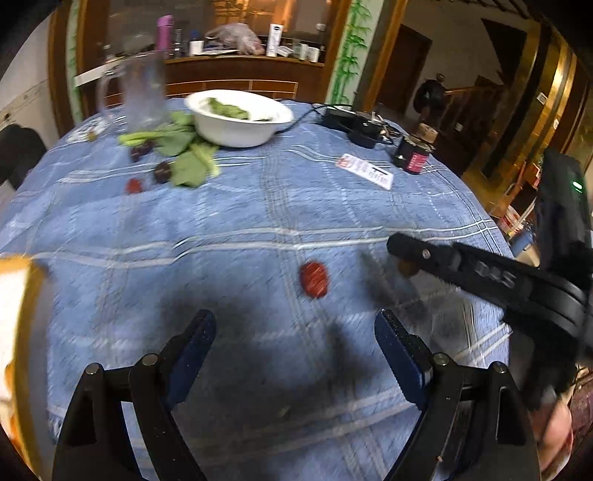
less depth (pixel (474, 219) vs pixel (127, 362)):
pixel (127, 362)
range to pixel (317, 370) (centimetres):
13
true distance pixel (472, 352) to pixel (317, 370) (centimetres):
16
pixel (354, 366) observed depth (centimetres):
14
